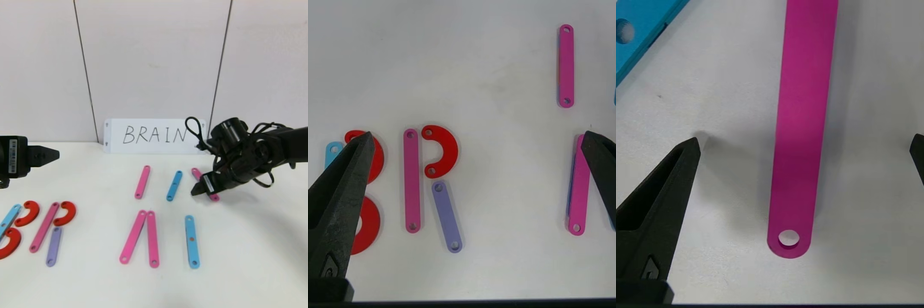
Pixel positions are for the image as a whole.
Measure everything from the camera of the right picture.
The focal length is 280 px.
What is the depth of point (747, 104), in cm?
13.0
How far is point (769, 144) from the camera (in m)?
0.133
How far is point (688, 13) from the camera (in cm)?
12.4
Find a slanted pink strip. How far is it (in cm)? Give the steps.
Pixel: (804, 128)
Edge pixels: (776, 125), (823, 130)
Apparent size = √((823 - 776)² + (130 - 125)²) = 47 px
True size ≈ 2.0 cm
Depth = focal length · true size / apparent size = 280 · 2.0 / 47 = 11.9 cm
